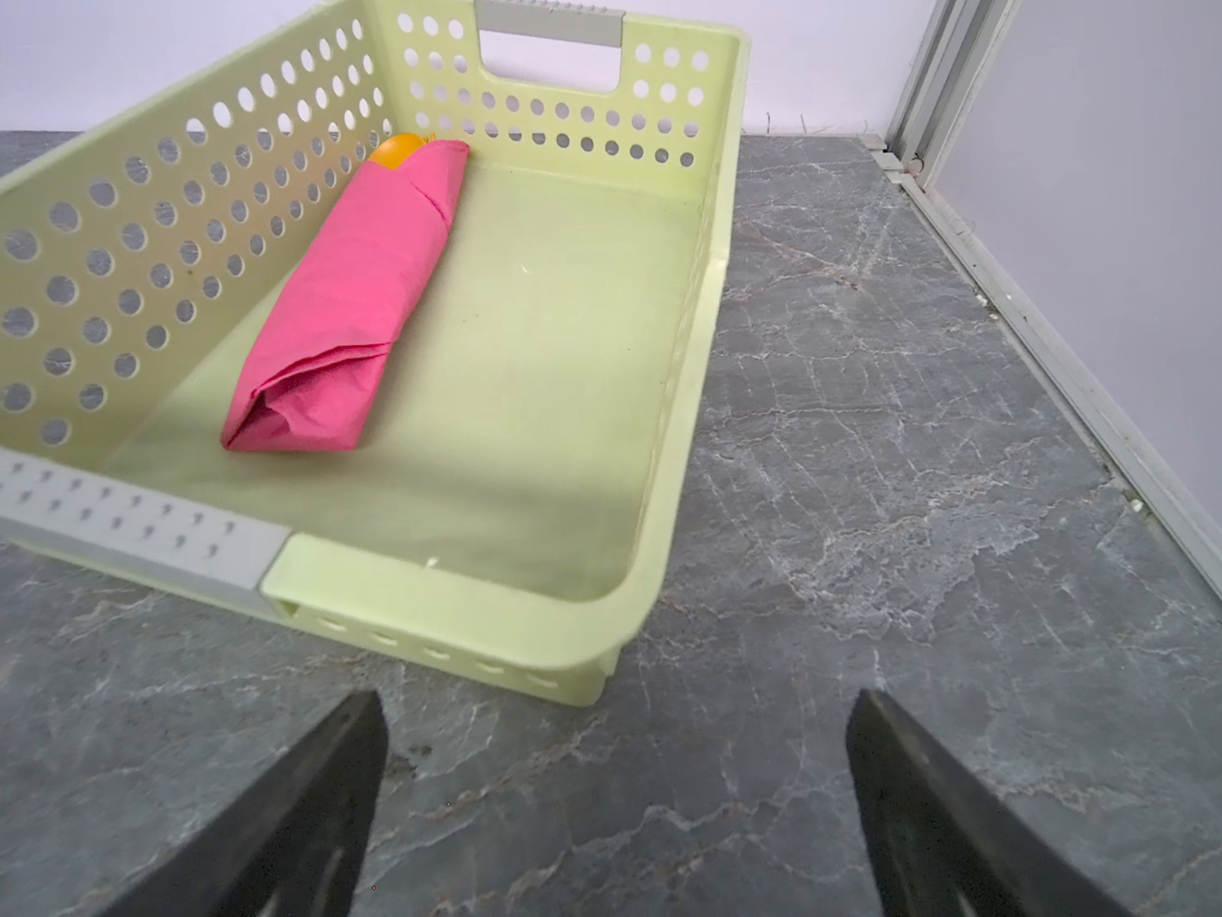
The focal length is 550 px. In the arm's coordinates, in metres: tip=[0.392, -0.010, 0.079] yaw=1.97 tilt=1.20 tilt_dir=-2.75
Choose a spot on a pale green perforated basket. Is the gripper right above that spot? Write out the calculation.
Pale green perforated basket: at (457, 616)
Going straight down, the gripper lands at: (604, 799)
Offset right in the image ≈ -0.025 m
Offset up in the image ≈ 0.010 m
Image right, in the arm's axes = (cos(yaw), sin(yaw)) = (cos(1.97), sin(1.97)) = (-0.389, 0.921)
Image up, in the arm's axes = (-sin(yaw), cos(yaw)) = (-0.921, -0.389)
Move = offset right × image right + offset up × image up = -0.025 × (-0.389, 0.921) + 0.010 × (-0.921, -0.389) = (0.001, -0.027) m
Target = tip + move = (0.392, -0.010) + (0.001, -0.027) = (0.393, -0.037) m
Distance to move = √(0.001² + (-0.027)²) = 0.027 m
Lined up (within 0.02 m)? 0.027 ≥ 0.02, so no
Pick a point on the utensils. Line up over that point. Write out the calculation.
Utensils: at (398, 151)
Going straight down, the gripper lands at: (604, 799)
Offset right in the image ≈ -0.111 m
Offset up in the image ≈ 0.272 m
Image right, in the arm's axes = (cos(yaw), sin(yaw)) = (cos(1.97), sin(1.97)) = (-0.389, 0.921)
Image up, in the arm's axes = (-sin(yaw), cos(yaw)) = (-0.921, -0.389)
Move = offset right × image right + offset up × image up = -0.111 × (-0.389, 0.921) + 0.272 × (-0.921, -0.389) = (-0.207, -0.208) m
Target = tip + move = (0.392, -0.010) + (-0.207, -0.208) = (0.185, -0.218) m
Distance to move = √((-0.207)² + (-0.208)²) = 0.293 m
Lined up already (within 0.02 m)? 0.293 ≥ 0.02, so no
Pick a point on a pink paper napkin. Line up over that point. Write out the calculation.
Pink paper napkin: at (351, 302)
Going straight down, the gripper lands at: (604, 799)
Offset right in the image ≈ -0.102 m
Offset up in the image ≈ 0.154 m
Image right, in the arm's axes = (cos(yaw), sin(yaw)) = (cos(1.97), sin(1.97)) = (-0.389, 0.921)
Image up, in the arm's axes = (-sin(yaw), cos(yaw)) = (-0.921, -0.389)
Move = offset right × image right + offset up × image up = -0.102 × (-0.389, 0.921) + 0.154 × (-0.921, -0.389) = (-0.102, -0.154) m
Target = tip + move = (0.392, -0.010) + (-0.102, -0.154) = (0.290, -0.164) m
Distance to move = √((-0.102)² + (-0.154)²) = 0.185 m
Lined up already (within 0.02 m)? 0.185 ≥ 0.02, so no
